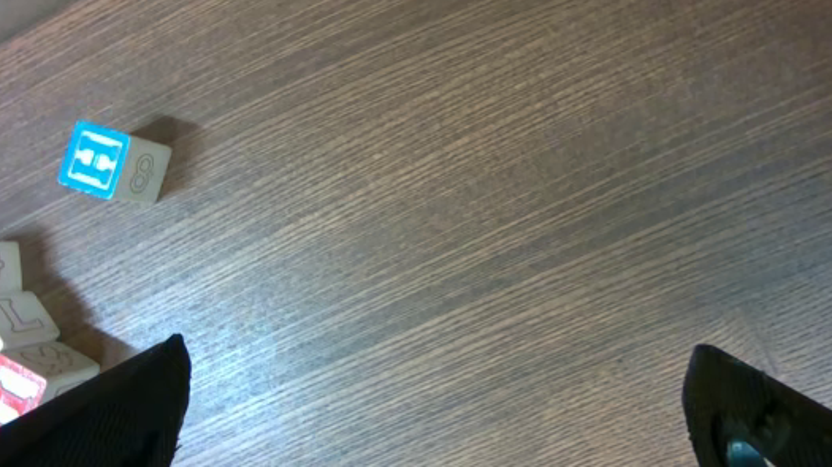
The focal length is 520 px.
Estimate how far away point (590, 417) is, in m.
0.215
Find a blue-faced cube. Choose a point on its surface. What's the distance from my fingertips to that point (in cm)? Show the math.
Where the fingertips would meet: at (436, 369), depth ≈ 9.5 cm
Blue-faced cube: at (113, 168), depth ≈ 22.8 cm
Forward = object depth − fingertip depth = 22.8 − 9.5 = 13.3 cm
Right of the fingertips ≈ -14.4 cm
Down from the fingertips ≈ -4.0 cm
Distance = √(forward² + right² + down²) = √(13.3² + (-14.4)² + (-4.0)²) = 20.0 cm
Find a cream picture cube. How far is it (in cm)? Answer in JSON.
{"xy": [18, 315], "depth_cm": 24.2}
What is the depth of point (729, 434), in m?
0.081
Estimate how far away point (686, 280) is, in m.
0.215
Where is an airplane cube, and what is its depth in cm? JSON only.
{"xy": [35, 372], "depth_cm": 22.3}
